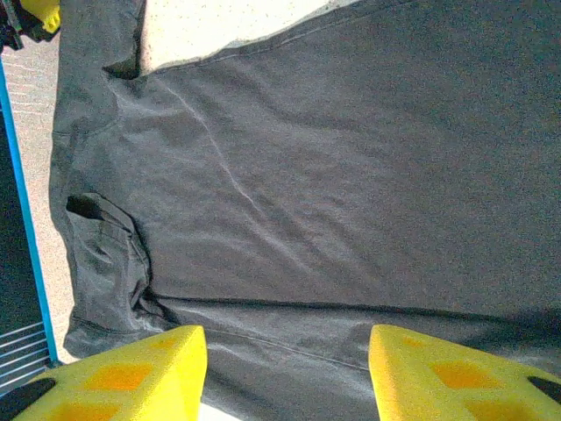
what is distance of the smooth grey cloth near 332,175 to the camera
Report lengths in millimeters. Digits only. 248
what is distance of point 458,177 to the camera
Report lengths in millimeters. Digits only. 199
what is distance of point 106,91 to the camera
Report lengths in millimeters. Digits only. 411
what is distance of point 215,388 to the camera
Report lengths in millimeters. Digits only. 368
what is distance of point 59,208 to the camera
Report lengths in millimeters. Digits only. 545
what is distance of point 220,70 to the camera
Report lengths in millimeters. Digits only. 297
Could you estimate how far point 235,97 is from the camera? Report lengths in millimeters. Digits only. 292
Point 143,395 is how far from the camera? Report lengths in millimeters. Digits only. 58
